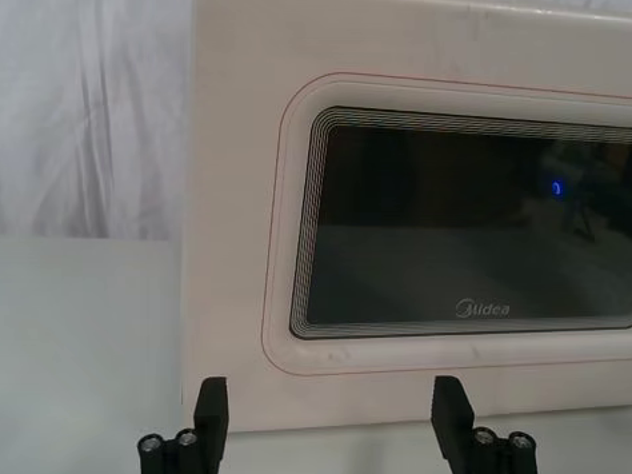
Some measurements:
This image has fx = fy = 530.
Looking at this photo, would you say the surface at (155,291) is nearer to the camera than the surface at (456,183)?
No.

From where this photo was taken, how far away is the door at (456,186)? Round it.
27 cm.

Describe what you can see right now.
A white Midea microwave with a dark window fills much of the view, with two black gripper fingers at the bottom edge and pale fabric behind.

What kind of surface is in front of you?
It is a plain, pale surface with a whitish fabric hanging behind it.

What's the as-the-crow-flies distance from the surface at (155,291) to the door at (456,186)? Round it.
30 cm.

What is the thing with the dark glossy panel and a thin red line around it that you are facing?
A microwave oven

